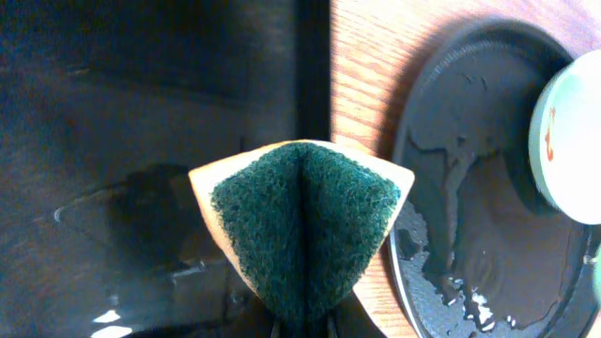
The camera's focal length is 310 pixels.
Using the gripper's own axes, the move from the fingertips to the sponge at [301, 198] is zero centimetres to the right, three centimetres up and one centimetre back.
